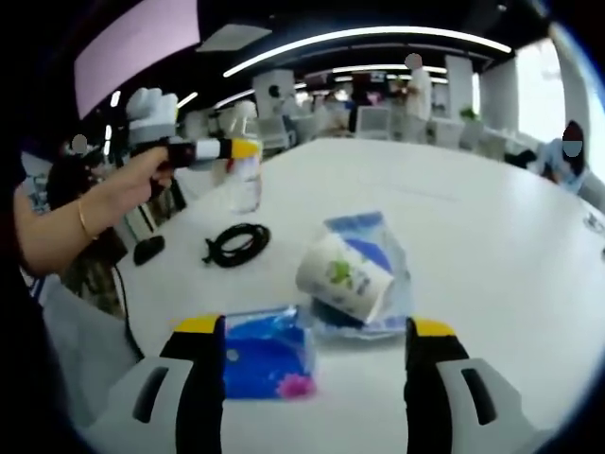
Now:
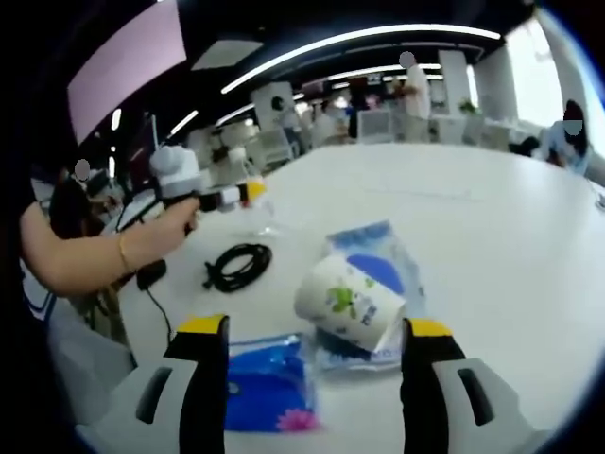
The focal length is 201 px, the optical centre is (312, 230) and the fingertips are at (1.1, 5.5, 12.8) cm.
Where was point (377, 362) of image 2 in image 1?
[369, 332]
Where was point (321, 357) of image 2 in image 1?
[318, 325]
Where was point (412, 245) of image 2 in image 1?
[402, 235]
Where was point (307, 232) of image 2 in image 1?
[304, 216]
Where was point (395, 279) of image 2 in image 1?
[384, 262]
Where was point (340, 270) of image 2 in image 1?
[338, 247]
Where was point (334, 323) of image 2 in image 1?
[331, 293]
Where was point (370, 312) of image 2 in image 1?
[364, 283]
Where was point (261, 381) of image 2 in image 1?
[261, 347]
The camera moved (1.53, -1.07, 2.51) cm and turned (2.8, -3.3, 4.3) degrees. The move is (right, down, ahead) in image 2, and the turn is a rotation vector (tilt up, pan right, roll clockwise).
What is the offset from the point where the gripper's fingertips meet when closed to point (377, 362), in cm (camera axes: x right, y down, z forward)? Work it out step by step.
Match in image 1: (369, 332)
Lens distortion: too large to triangulate
Depth: about 13.5 cm
Right of the camera: about 5.5 cm
Down from the camera: about 11.0 cm
Offset = (right, down, depth) - fingertips = (5.5, 11.0, 13.5) - (1.1, 5.5, 12.8) = (4.4, 5.5, 0.7) cm
Would closing now pinch that exact spot? no
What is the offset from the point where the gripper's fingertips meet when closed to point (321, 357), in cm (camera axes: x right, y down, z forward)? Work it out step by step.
Match in image 1: (318, 325)
Lens distortion: too large to triangulate
Depth: about 15.6 cm
Right of the camera: about 0.9 cm
Down from the camera: about 11.4 cm
Offset = (right, down, depth) - fingertips = (0.9, 11.4, 15.6) - (1.1, 5.5, 12.8) = (-0.2, 5.9, 2.8) cm
Would closing now pinch that exact spot? no
